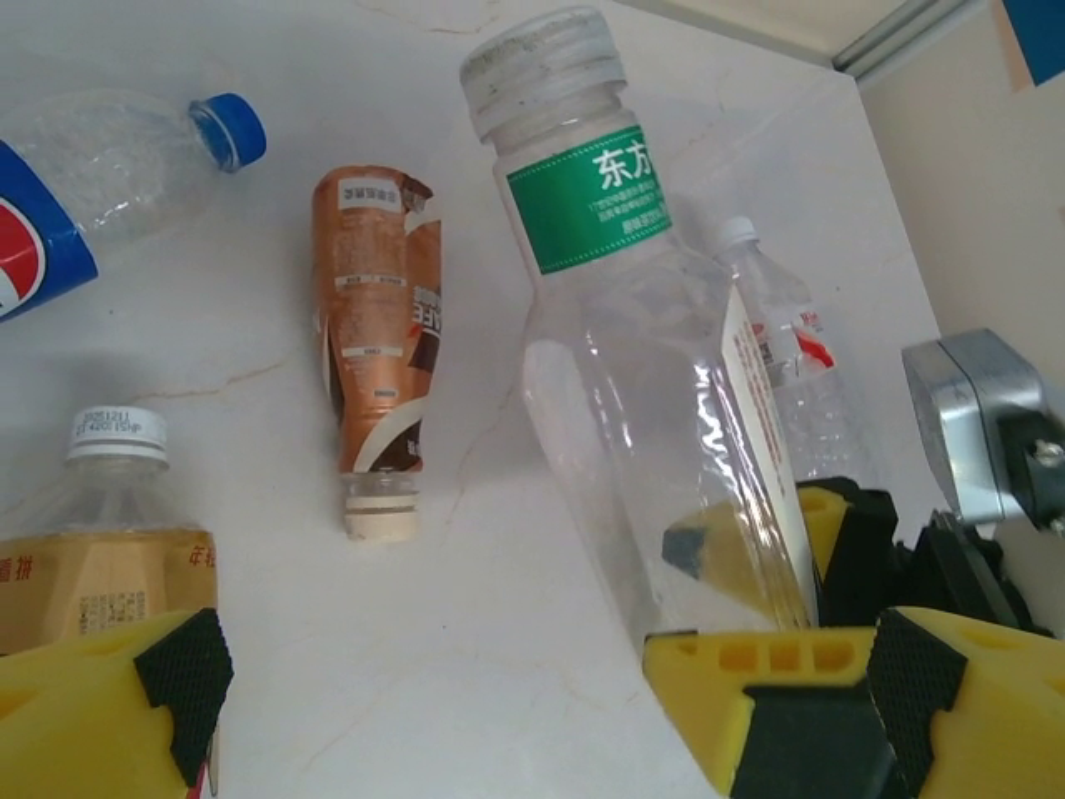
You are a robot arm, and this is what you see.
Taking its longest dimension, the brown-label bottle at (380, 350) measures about 6.4 inches.
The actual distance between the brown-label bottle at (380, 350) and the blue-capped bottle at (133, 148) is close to 4.9 inches.
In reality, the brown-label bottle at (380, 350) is 2.0 inches wide.
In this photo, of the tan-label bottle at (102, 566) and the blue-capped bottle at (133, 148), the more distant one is the blue-capped bottle.
